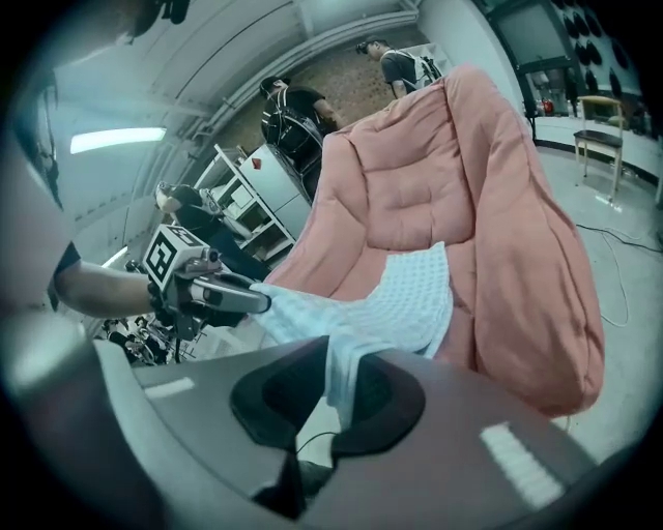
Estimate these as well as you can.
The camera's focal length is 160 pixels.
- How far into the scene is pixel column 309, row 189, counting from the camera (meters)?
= 1.050
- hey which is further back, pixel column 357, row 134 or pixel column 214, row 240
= pixel column 214, row 240
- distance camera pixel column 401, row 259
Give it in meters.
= 0.424
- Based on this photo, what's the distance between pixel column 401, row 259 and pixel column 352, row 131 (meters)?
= 0.541
